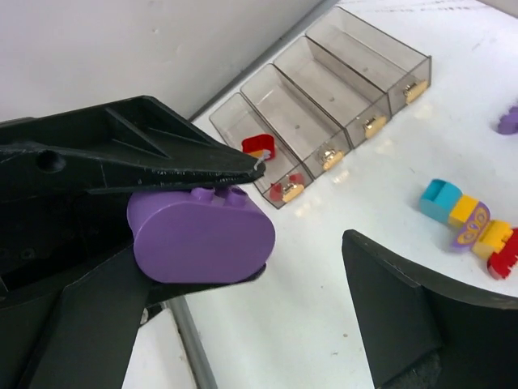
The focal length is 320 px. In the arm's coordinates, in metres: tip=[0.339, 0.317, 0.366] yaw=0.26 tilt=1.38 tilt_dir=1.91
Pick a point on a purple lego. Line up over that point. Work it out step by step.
Purple lego: pixel (202, 235)
Spot straight below the gripper: (249, 238)
Gap right in the image: about -0.010 m
Gap up in the image: about -0.006 m
Image right, in the arm's axes = (cos(yaw), sin(yaw)) = (cos(0.26), sin(0.26)) = (0.966, 0.257)
Image up, in the arm's axes = (-sin(yaw), cos(yaw)) = (-0.257, 0.966)
Move = gap right * image right + gap up * image up = -0.010 * (0.966, 0.257) + (-0.006) * (-0.257, 0.966) = (-0.008, -0.008) m
New position = tip + move = (0.339, 0.317) + (-0.008, -0.008) = (0.331, 0.309) m
Distance to move = sqrt((-0.008)^2 + (-0.008)^2) = 0.011 m
Lined up to begin with (within 0.02 m)? 0.011 < 0.02, so yes
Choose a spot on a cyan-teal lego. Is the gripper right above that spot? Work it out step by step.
Cyan-teal lego: pixel (441, 194)
Spot straight below the gripper: (249, 238)
Gap right in the image: about 0.127 m
Gap up in the image: about 0.126 m
Image right, in the arm's axes = (cos(yaw), sin(yaw)) = (cos(0.26), sin(0.26)) = (0.966, 0.257)
Image up, in the arm's axes = (-sin(yaw), cos(yaw)) = (-0.257, 0.966)
Move = gap right * image right + gap up * image up = 0.127 * (0.966, 0.257) + 0.126 * (-0.257, 0.966) = (0.090, 0.154) m
New position = tip + move = (0.339, 0.317) + (0.090, 0.154) = (0.429, 0.471) m
Distance to move = sqrt(0.090^2 + 0.154^2) = 0.178 m
Lined up (within 0.02 m)? 0.178 >= 0.02, so no
